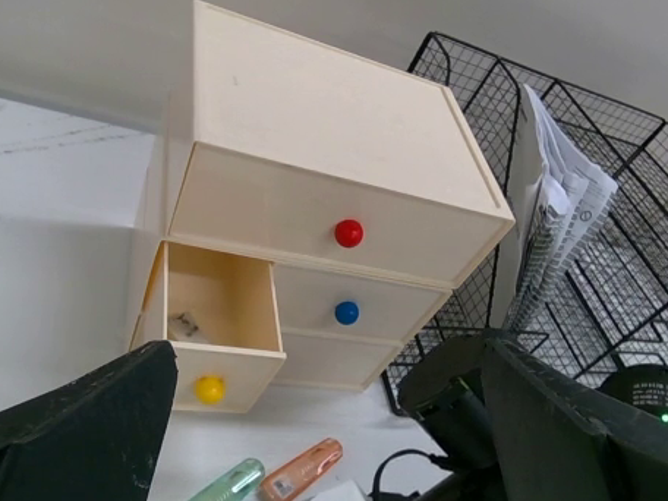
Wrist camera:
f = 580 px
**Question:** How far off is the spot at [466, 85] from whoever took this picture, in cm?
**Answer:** The camera is 73.9 cm from the spot at [466, 85].

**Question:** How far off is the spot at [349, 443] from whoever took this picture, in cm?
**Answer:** The camera is 50.7 cm from the spot at [349, 443].

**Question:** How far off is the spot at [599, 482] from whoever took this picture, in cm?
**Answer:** The camera is 7.8 cm from the spot at [599, 482].

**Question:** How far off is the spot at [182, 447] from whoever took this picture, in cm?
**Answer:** The camera is 44.2 cm from the spot at [182, 447].

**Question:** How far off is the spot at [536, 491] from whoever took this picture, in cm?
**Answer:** The camera is 10.5 cm from the spot at [536, 491].

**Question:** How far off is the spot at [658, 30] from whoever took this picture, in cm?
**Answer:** The camera is 73.3 cm from the spot at [658, 30].

